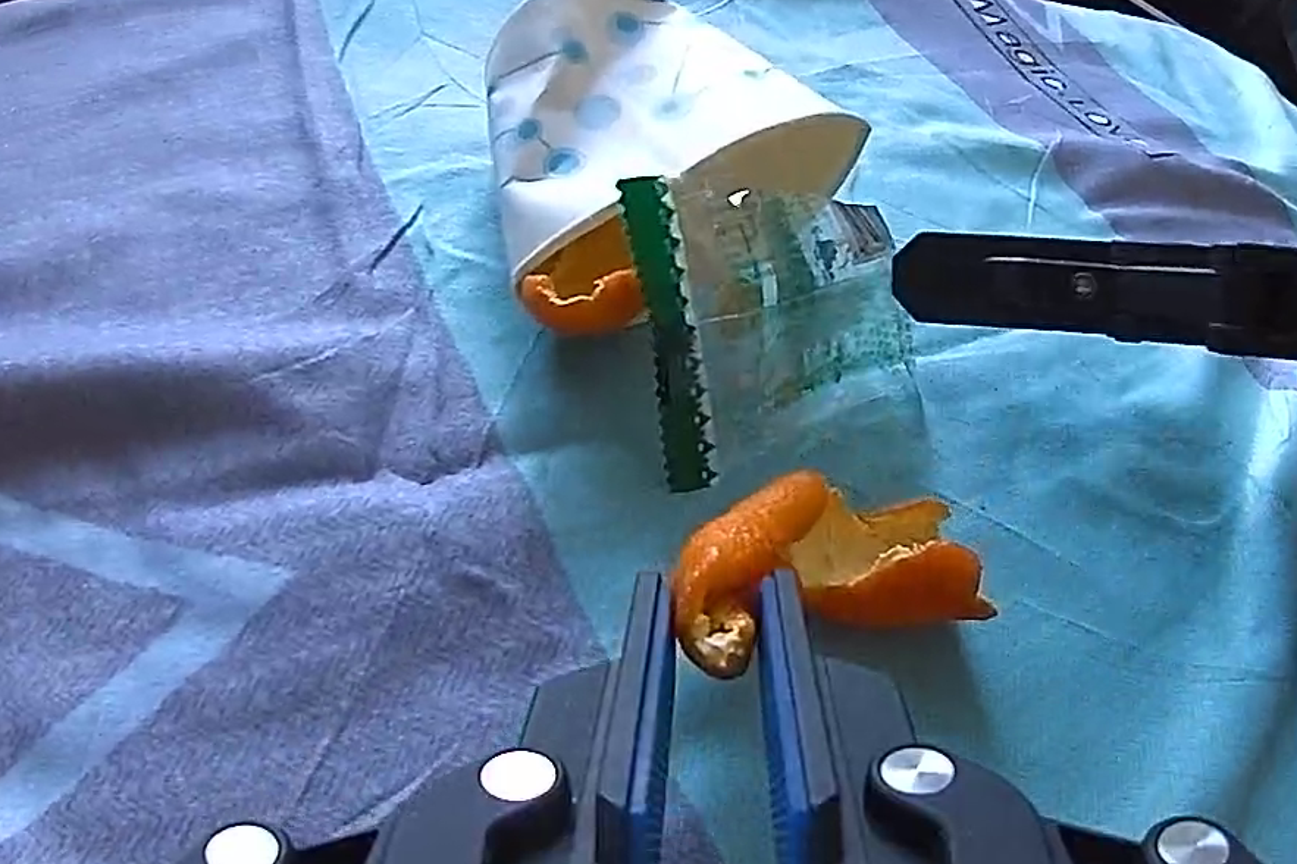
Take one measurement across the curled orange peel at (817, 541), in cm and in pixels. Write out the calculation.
Actual size ≈ 2.4 cm
Edges: (801, 472), (836, 621)
Size in pixels = √((836 - 801)² + (621 - 472)²) = 153 px
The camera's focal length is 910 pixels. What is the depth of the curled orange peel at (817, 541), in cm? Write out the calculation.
Depth = focal length × actual size / size in pixels = 910 × 2.4 / 153 = 14.3 cm
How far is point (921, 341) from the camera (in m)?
0.240
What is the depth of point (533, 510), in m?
0.166
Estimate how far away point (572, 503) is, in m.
0.171
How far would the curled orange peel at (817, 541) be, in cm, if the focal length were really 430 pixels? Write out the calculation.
Depth = focal length × actual size / size in pixels = 430 × 2.4 / 153 = 6.7 cm
